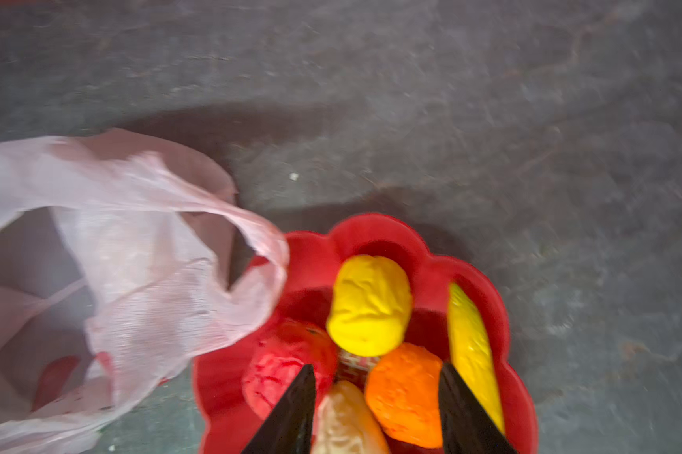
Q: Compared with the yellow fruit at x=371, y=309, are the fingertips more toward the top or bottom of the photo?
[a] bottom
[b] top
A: a
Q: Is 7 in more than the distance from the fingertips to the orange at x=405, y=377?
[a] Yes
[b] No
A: a
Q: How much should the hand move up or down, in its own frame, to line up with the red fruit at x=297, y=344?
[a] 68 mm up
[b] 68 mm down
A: b
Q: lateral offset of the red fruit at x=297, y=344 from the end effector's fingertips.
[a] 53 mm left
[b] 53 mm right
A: a
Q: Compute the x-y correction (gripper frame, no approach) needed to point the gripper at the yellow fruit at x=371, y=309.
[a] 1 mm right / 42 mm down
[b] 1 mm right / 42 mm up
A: a
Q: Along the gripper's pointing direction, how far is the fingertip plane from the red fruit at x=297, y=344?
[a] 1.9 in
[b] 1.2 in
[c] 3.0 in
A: c
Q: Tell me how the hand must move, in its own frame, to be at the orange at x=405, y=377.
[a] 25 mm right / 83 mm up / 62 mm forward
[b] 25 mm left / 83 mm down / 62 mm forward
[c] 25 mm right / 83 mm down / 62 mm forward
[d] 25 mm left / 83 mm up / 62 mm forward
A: c
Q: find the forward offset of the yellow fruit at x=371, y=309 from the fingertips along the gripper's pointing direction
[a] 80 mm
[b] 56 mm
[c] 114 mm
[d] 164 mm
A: a
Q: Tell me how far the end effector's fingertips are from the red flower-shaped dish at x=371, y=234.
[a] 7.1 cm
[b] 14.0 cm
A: b
